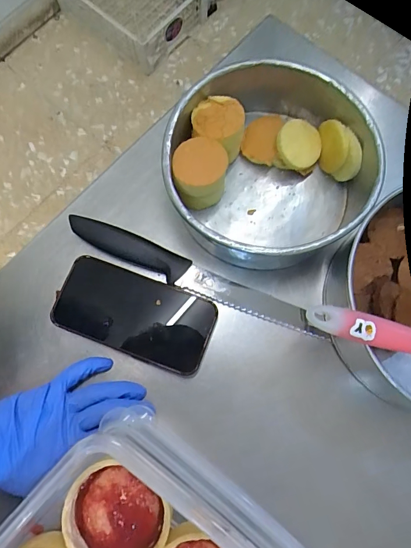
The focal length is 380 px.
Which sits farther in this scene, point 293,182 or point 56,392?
point 293,182

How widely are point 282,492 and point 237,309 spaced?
162 mm

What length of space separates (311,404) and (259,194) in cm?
21.1

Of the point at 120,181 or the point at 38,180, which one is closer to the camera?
the point at 120,181

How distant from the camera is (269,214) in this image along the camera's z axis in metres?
0.39

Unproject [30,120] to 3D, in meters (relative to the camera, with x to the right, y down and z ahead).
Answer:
(-0.565, -0.495, 1.241)

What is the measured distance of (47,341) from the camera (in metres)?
0.37

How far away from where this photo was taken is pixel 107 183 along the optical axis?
1.326 feet

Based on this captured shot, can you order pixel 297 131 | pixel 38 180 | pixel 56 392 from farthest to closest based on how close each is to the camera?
1. pixel 38 180
2. pixel 297 131
3. pixel 56 392

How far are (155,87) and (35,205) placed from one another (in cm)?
54.7

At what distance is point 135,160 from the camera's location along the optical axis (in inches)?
16.22

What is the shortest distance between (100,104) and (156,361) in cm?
117.0

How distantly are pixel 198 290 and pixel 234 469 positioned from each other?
0.535 feet

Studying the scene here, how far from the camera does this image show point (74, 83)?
1.28m

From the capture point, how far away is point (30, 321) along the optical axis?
0.37 m

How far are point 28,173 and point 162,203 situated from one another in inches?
41.57

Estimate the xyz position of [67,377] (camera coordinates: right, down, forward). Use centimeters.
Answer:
(-12.2, 9.2, 34.1)

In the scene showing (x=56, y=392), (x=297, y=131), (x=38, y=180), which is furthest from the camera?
(x=38, y=180)

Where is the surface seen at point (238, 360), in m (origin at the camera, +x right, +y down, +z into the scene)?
(0.032, 0.083, 0.365)

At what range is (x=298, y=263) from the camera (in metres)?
0.38

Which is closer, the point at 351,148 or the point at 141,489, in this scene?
the point at 141,489

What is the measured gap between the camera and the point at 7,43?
1.27 m

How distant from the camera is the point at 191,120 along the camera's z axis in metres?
0.36
